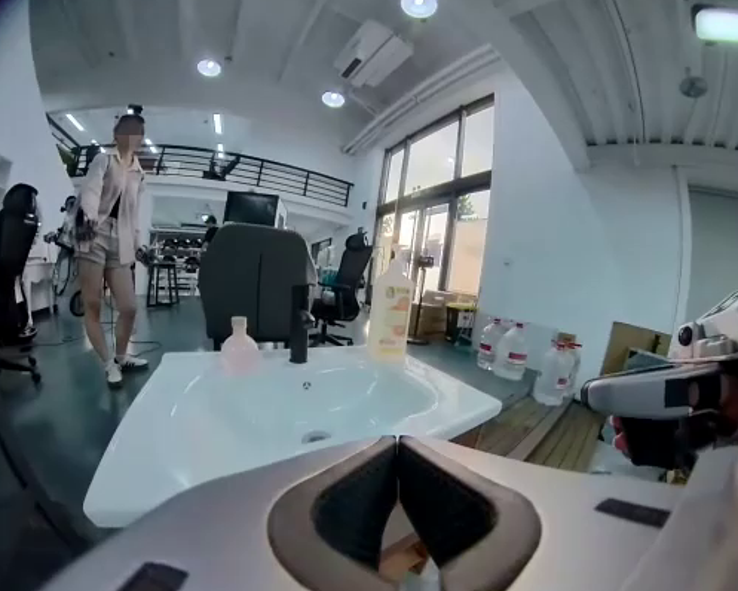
Query: please estimate depth for pixel (x=269, y=144)
Result: 5.4 meters.
Query: If I'm looking through this camera, how far away is pixel (x=262, y=198)?
Result: 1.5 meters.
Query: Pixel (x=244, y=348) to pixel (x=269, y=144), how far?
Result: 6.9 meters.
Query: I want the one farther from the camera, pixel (x=520, y=272) or pixel (x=278, y=364).
Result: Pixel (x=520, y=272).
Query: Can you estimate how far pixel (x=262, y=198) is from pixel (x=278, y=364)?
Result: 1.5 meters.
Query: Now find how far pixel (x=550, y=235) is from pixel (x=547, y=227).
Result: 0.1 meters.
